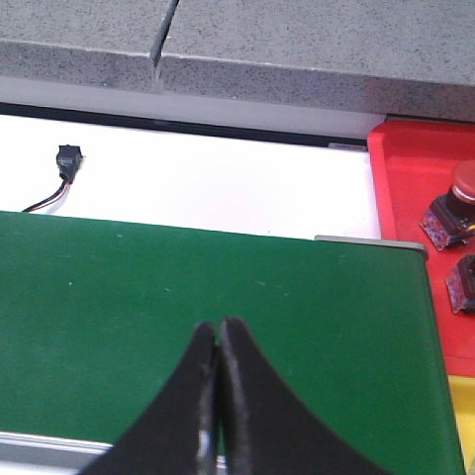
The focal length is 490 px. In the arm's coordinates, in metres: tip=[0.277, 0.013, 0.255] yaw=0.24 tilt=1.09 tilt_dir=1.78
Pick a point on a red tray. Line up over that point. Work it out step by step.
Red tray: at (414, 155)
Where the gripper would land: below the image
Gap right in the image ≈ 0.206 m
Gap up in the image ≈ 0.322 m
Image right, in the arm's axes = (cos(yaw), sin(yaw)) = (cos(0.24), sin(0.24)) = (0.971, 0.238)
Image up, in the arm's axes = (-sin(yaw), cos(yaw)) = (-0.238, 0.971)
Move = gap right * image right + gap up * image up = 0.206 * (0.971, 0.238) + 0.322 * (-0.238, 0.971) = (0.123, 0.362) m
New position = tip + move = (0.277, 0.013) + (0.123, 0.362) = (0.400, 0.375) m
Length of the move = sqrt(0.123^2 + 0.362^2) = 0.382 m
Lined up to begin with (within 0.02 m)? 0.382 >= 0.02, so no
